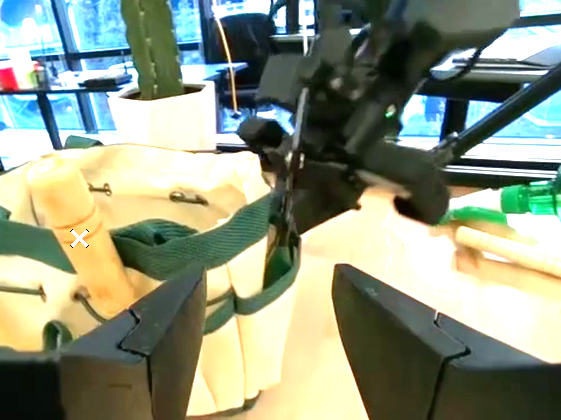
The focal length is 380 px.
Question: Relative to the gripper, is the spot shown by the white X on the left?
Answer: yes

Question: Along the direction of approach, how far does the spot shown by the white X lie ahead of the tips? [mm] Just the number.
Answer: 30

